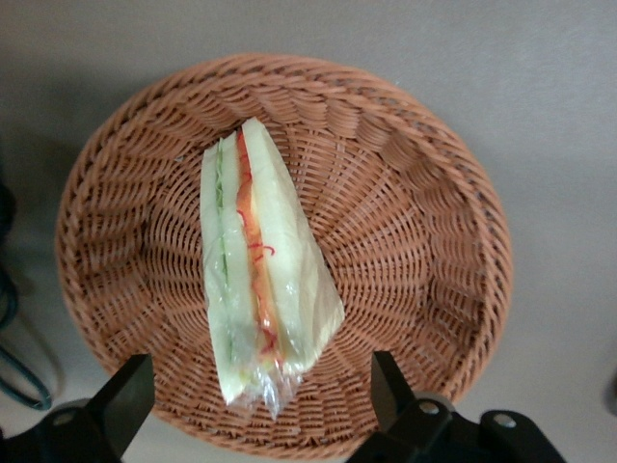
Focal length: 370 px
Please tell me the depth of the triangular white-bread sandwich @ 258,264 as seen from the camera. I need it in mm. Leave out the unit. 183
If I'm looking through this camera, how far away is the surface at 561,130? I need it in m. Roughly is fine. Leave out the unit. 0.24
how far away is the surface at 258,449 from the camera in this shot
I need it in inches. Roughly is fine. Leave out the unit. 12
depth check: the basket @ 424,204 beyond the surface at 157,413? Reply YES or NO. NO
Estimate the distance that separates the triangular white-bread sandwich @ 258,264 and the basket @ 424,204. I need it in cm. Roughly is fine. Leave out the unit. 12
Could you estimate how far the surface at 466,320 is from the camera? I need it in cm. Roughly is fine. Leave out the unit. 25
